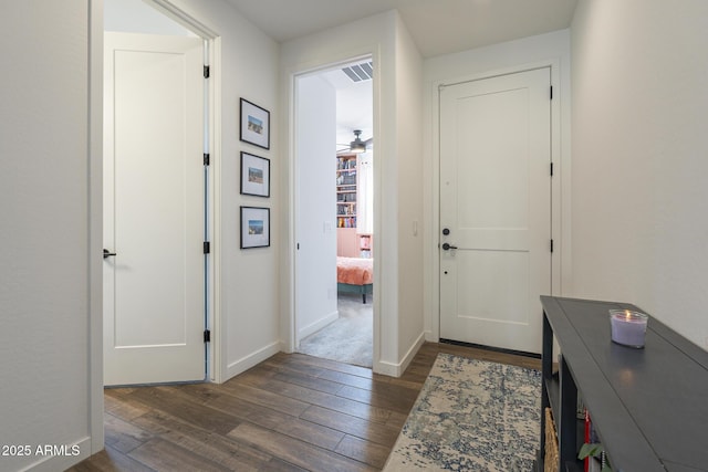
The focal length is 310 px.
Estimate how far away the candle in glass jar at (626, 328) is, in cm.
80.8
